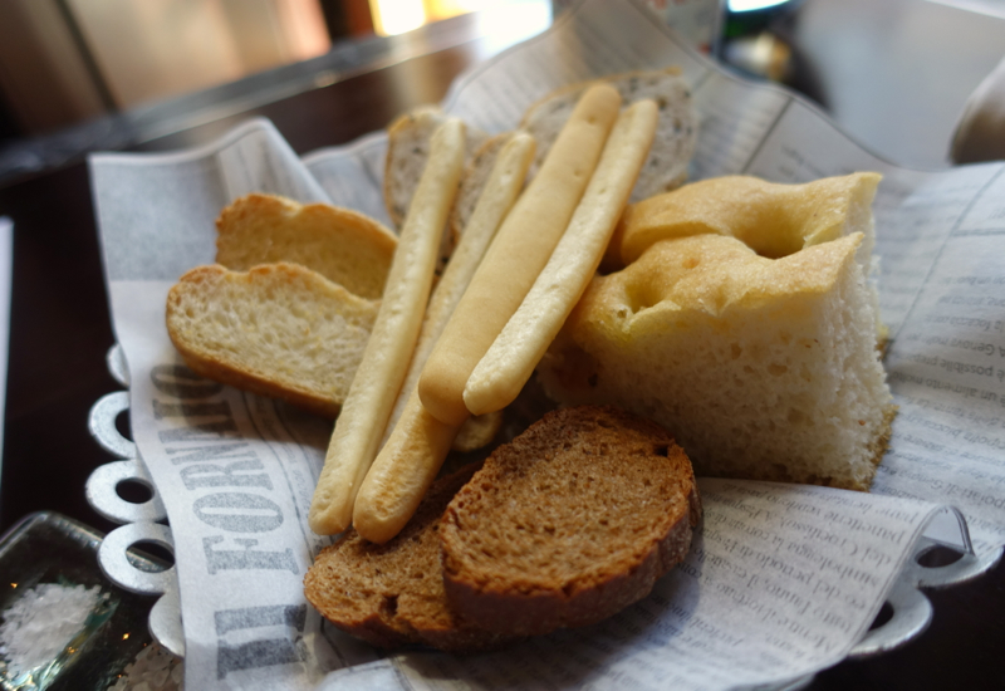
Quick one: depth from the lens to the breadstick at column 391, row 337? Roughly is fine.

Roughly 0.26 metres

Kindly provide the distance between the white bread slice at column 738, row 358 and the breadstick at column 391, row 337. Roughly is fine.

Roughly 0.11 metres

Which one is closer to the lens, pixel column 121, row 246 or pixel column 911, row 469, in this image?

Pixel column 911, row 469

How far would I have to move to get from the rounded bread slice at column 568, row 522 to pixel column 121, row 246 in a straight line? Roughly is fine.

Roughly 0.23 metres

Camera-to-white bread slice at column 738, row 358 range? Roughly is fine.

Roughly 0.22 metres

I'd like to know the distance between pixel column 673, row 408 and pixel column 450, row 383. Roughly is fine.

Roughly 0.07 metres

